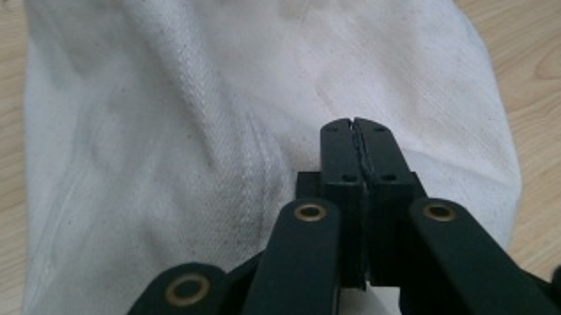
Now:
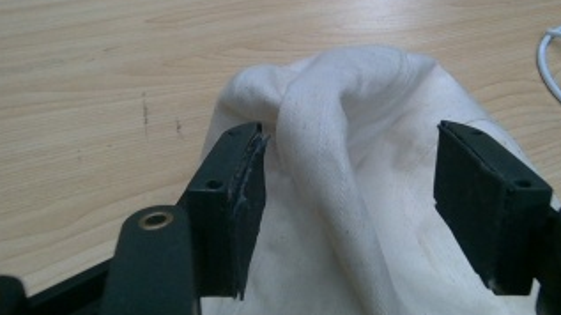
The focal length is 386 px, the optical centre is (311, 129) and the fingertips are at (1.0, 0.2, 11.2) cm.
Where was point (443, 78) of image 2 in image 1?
out of view
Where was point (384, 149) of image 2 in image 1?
out of view
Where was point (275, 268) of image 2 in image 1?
[116, 131]
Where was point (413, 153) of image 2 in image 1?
out of view
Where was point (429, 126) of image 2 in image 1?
out of view
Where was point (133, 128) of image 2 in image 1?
out of view
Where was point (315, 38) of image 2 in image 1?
out of view
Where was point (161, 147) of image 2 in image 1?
out of view
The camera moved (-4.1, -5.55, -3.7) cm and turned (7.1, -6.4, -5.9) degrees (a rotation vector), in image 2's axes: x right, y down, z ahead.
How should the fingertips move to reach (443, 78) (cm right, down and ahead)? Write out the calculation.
Match in image 1: out of view, so can't triangulate
Estimated depth: about 24.2 cm
Right of the camera = (x - centre x) * depth / focal length = (443 - 311) * 24.2 / 386 = 8.3 cm
Down from the camera = (y - centre y) * depth / focal length = (78 - 129) * 24.2 / 386 = -3.2 cm
From the fingertips = (right, down, depth) - fingertips = (8.3, -3.2, 24.2) - (1.0, 0.2, 11.2) = (7.3, -3.4, 13.0) cm
Between the fingers? no
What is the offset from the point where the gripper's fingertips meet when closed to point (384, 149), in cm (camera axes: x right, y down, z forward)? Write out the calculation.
Match in image 1: out of view, so can't triangulate
Estimated depth: about 23.3 cm
Right of the camera = (x - centre x) * depth / focal length = (384 - 311) * 23.3 / 386 = 4.4 cm
Down from the camera = (y - centre y) * depth / focal length = (149 - 129) * 23.3 / 386 = 1.2 cm
From the fingertips = (right, down, depth) - fingertips = (4.4, 1.2, 23.3) - (1.0, 0.2, 11.2) = (3.4, 1.0, 12.1) cm
Between the fingers? no
